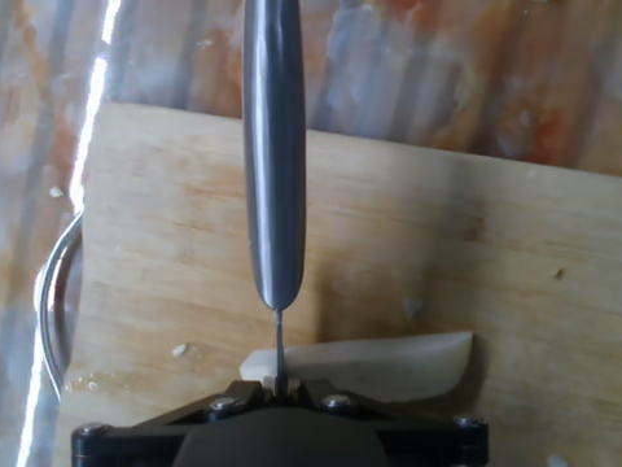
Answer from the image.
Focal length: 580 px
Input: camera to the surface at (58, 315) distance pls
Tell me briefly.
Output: 33.9 centimetres or so.
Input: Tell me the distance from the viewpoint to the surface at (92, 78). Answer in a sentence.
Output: That's 32.3 centimetres.
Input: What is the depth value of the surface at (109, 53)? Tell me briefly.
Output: Close to 32.0 centimetres.
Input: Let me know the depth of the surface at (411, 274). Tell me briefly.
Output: About 27.7 centimetres.
